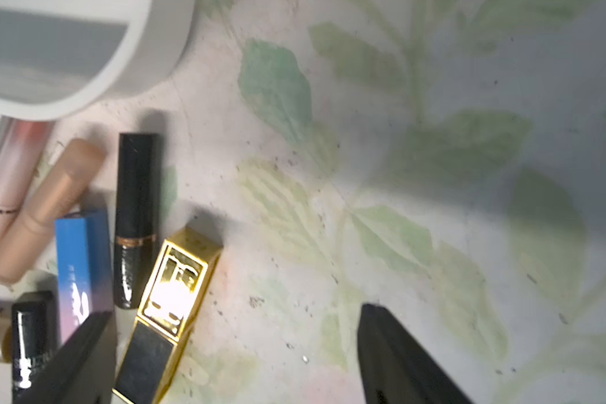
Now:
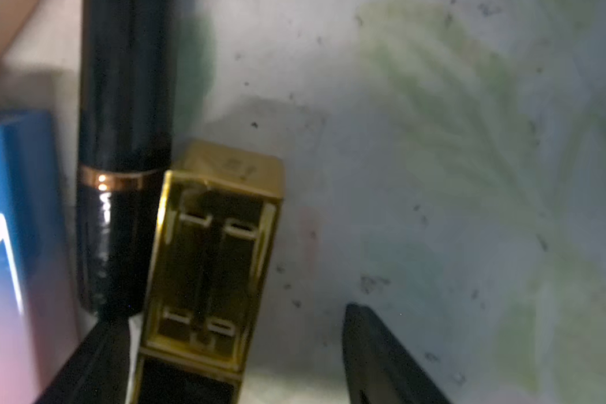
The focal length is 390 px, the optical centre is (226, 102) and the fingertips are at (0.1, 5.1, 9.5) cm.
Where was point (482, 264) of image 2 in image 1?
[308, 291]
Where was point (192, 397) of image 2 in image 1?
[159, 347]
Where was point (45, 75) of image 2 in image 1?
[103, 194]
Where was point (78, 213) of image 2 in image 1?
[115, 260]
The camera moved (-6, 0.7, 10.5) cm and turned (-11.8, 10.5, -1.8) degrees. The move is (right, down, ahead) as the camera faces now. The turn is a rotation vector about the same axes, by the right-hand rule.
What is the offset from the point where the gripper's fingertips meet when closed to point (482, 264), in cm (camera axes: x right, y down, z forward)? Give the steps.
Same point in image 1: (308, 291)
Lens distortion: small
With the camera's turn undone = (308, 291) rotated by (11.8, -10.5, 1.8) degrees = (228, 198)
Shift in x = 228 − 482 = -254 px
Pixels from centre = 228 − 226 = 2 px
Depth = (focal length × move right − pixels from centre × move ahead) / shift = (390 × (-6) − 2 × 10.5) / (-254) = (-2340 − 21) / (-254) = -2361 / (-254) = 9.3 cm
Right of the camera ≈ 6.1 cm
Down from the camera ≈ 3.6 cm
From the fingertips = (right, down, depth) − fingertips = (6.1, 3.6, 9.3) − (0.1, 5.1, 9.5) = (6.0, -1.5, -0.2) cm
Is that point where the fingertips would close? no
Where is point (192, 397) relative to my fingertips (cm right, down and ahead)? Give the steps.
Same point in image 1: (159, 347)
Lens distortion: small, but non-square pixels can throw off triangulation
Estimated depth ≈ 8.2 cm
Right of the camera ≈ -0.7 cm
Down from the camera ≈ 5.8 cm
From the fingertips = (right, down, depth) − fingertips = (-0.7, 5.8, 8.2) − (0.1, 5.1, 9.5) = (-0.8, 0.7, -1.3) cm
Is that point where the fingertips would close? yes
